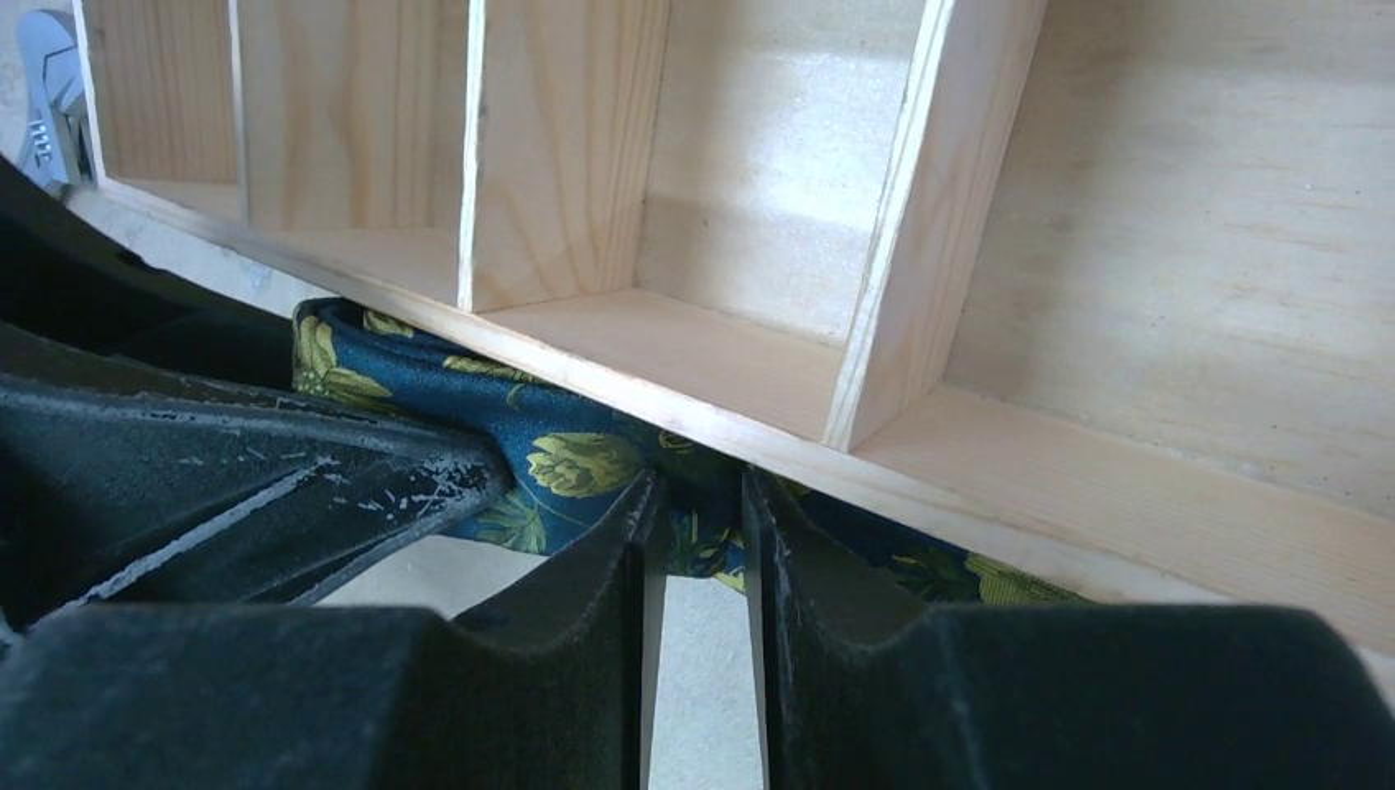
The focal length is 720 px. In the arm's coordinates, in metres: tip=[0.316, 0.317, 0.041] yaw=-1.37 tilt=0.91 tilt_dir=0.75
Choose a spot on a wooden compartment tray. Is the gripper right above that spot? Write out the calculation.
Wooden compartment tray: pixel (670, 196)
Where the gripper would land: (703, 479)
Gap right in the picture ≈ -0.020 m
Gap up in the picture ≈ 0.060 m
Picture right, in the arm's axes = (cos(yaw), sin(yaw)) = (cos(-1.37), sin(-1.37)) = (0.199, -0.980)
Picture up, in the arm's axes = (-sin(yaw), cos(yaw)) = (0.980, 0.199)
Move = gap right * picture right + gap up * picture up = -0.020 * (0.199, -0.980) + 0.060 * (0.980, 0.199) = (0.055, 0.032) m
Goal = tip + move = (0.316, 0.317) + (0.055, 0.032) = (0.371, 0.349) m
Distance to move = sqrt(0.055^2 + 0.032^2) = 0.064 m
Lined up (within 0.02 m)? 0.064 >= 0.02, so no
